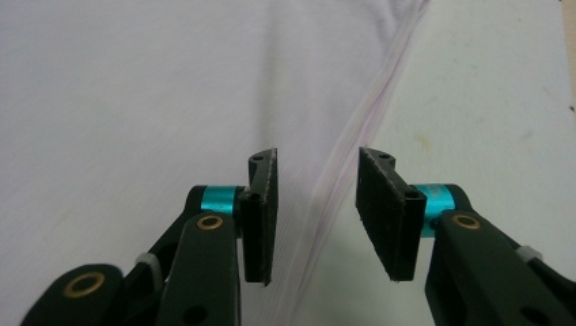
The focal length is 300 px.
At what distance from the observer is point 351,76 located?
18.1cm

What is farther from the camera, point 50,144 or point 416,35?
point 416,35

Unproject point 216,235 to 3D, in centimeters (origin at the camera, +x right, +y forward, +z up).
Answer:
(-1.6, 6.5, -1.6)

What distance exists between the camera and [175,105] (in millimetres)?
172

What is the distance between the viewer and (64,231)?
12.9 centimetres

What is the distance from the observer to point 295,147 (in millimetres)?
151

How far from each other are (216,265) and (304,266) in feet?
0.221

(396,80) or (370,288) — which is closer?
(370,288)

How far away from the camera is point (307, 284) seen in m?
0.113

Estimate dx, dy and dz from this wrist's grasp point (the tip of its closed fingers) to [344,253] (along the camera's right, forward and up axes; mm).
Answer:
(14, 7, -30)

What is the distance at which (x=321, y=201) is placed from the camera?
133 mm

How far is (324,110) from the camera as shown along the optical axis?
165 mm

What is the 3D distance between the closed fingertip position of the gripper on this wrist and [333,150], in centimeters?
4.2

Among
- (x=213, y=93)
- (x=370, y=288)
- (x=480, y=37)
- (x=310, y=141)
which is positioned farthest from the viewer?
(x=480, y=37)

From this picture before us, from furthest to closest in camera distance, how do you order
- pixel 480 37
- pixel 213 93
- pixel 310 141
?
pixel 480 37
pixel 213 93
pixel 310 141

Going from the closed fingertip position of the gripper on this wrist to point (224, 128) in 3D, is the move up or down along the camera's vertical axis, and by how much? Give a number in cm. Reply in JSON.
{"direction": "up", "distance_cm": 2.5}

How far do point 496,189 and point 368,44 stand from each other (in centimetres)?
12.0

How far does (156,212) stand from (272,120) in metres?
0.074

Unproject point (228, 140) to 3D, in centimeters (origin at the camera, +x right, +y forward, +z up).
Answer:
(-3.1, 15.5, 1.2)

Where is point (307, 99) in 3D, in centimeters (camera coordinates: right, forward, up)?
(1.2, 17.0, 3.6)

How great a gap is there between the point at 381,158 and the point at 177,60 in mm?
161

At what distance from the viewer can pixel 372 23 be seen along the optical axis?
213 mm

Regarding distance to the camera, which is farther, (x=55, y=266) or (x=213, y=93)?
(x=213, y=93)

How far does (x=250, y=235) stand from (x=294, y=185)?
0.221 ft

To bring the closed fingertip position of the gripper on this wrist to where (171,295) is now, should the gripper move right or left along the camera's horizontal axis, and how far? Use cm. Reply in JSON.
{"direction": "left", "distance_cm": 2.8}

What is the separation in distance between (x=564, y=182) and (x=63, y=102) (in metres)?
0.270

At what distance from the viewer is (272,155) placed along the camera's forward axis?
9.5 centimetres
